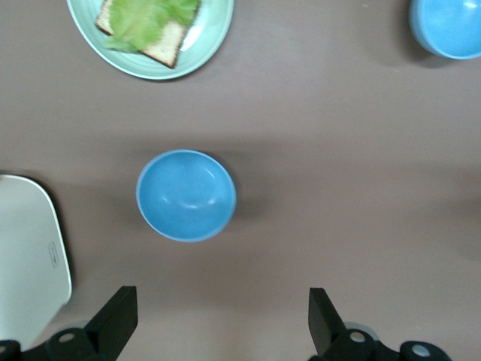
Q1. Suppose the lens faces north horizontally: is the white toaster located at (31, 256) more to the east or west of the image centre?
a: east
b: west
A1. b: west

Q2. If the goal is to get the white toaster located at (31, 256) nearer the photo's vertical midline, should I tap its left or right side?
a: left
b: right
A2. a: left

